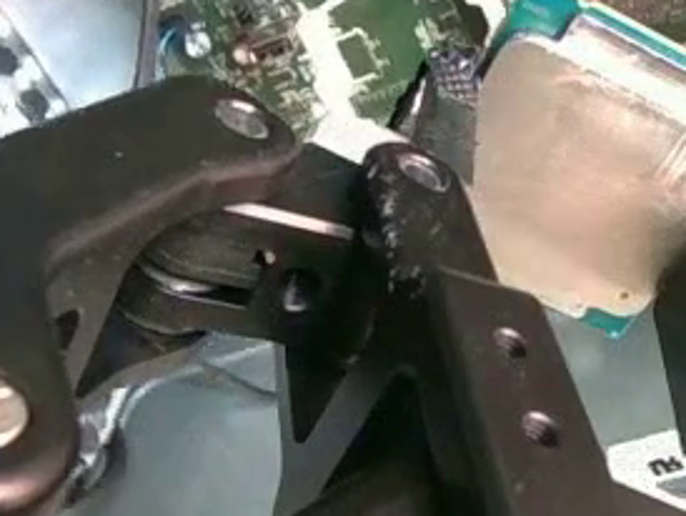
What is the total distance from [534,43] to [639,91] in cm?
1.6

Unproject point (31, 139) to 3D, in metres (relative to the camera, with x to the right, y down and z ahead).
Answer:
(-0.026, -0.010, 0.091)

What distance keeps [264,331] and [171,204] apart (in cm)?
2.1

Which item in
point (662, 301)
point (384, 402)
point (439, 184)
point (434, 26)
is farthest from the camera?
point (434, 26)

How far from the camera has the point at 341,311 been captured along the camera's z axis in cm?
11.1

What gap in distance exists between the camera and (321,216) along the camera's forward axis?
0.11 m

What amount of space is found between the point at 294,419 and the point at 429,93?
1.95 inches

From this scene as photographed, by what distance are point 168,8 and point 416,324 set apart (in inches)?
9.91

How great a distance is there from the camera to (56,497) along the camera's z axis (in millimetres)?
66

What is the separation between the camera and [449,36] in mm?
309

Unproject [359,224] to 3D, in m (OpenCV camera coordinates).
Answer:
(0.002, -0.004, 0.110)

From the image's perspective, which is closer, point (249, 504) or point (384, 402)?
point (384, 402)

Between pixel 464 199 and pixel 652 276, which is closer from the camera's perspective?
pixel 464 199

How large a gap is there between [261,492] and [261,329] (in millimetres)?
224

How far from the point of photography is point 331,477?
97 mm

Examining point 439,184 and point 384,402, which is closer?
point 384,402

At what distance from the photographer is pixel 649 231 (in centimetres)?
14.5

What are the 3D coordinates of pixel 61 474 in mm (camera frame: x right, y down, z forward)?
(-17, 13, 66)

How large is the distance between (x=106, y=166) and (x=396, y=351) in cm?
3.0

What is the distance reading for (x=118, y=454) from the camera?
0.38 m

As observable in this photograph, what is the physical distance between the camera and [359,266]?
0.355 feet

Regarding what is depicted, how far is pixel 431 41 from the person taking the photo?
311 mm

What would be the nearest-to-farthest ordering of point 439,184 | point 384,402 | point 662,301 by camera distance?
point 384,402 < point 439,184 < point 662,301
